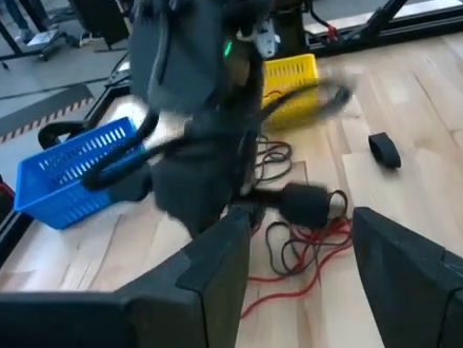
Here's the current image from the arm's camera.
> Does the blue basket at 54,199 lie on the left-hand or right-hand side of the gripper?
left
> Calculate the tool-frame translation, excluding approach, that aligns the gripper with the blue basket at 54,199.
left 25.5 cm / down 11.5 cm
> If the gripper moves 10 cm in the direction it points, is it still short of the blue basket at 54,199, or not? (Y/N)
Y
